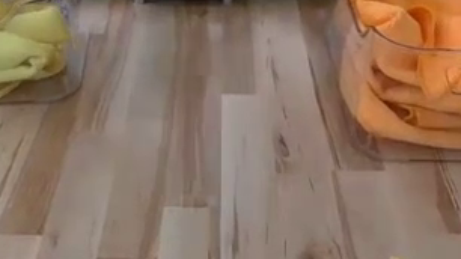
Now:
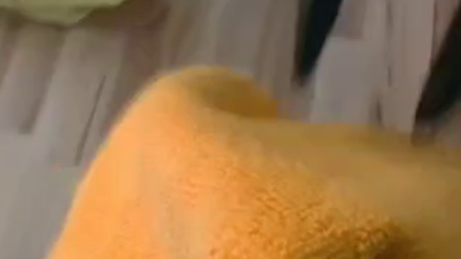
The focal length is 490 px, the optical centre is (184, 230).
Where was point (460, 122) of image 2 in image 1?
[354, 140]
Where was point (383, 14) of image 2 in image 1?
[270, 75]
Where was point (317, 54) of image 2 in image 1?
moved
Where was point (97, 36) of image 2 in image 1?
[15, 109]
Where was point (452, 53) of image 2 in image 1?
moved
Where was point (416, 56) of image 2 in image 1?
[305, 100]
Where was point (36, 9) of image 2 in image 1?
out of view
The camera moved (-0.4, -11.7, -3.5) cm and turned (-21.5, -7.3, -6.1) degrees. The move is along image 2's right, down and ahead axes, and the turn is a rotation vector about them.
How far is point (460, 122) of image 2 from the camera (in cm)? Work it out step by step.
In image 1: (354, 140)
Lens distortion: small
Corrected for the turn = (354, 140) rotated by (21.5, 7.3, 6.1) degrees = (484, -60)
Parallax in y = -60 - 122 = -182 px
Pixels from centre = -60 - 230 = -290 px
Depth = (focal length · move down - pixels from centre · move ahead) / parallax = (490 · (-11.7) - (-290) · (-3.5)) / (-182) = (-5733 - 1015) / (-182) = -6748 / (-182) = 37.1 cm
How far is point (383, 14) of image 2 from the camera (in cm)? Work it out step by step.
In image 1: (270, 75)
Lens distortion: small
Corrected for the turn = (270, 75) rotated by (21.5, 7.3, 6.1) degrees = (397, -161)
Parallax in y = -161 - 14 = -175 px
Pixels from centre = -161 - 230 = -391 px
Depth = (focal length · move down - pixels from centre · move ahead) / parallax = (490 · (-11.7) - (-391) · (-3.5)) / (-175) = (-5733 - 1368.5) / (-175) = -7101.5 / (-175) = 40.6 cm
